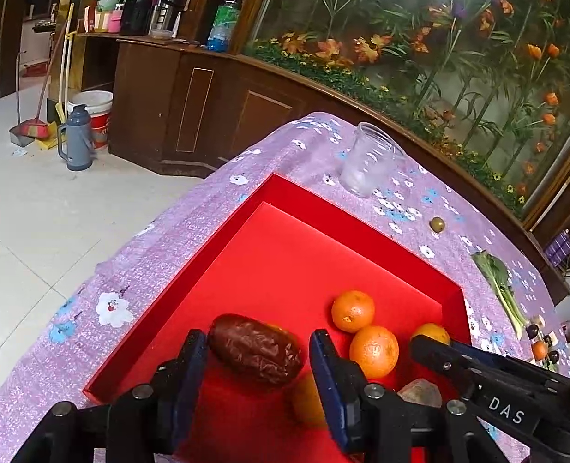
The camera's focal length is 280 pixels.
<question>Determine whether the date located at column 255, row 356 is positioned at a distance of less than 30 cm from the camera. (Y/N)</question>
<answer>Y</answer>
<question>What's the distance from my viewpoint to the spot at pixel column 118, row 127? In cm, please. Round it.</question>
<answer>137 cm</answer>
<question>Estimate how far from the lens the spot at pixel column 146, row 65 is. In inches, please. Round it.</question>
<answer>44 in</answer>
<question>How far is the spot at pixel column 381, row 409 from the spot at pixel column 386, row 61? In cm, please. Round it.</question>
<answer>140 cm</answer>
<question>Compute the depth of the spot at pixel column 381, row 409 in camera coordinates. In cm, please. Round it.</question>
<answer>6 cm</answer>
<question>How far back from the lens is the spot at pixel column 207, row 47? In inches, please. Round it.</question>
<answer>45 in</answer>
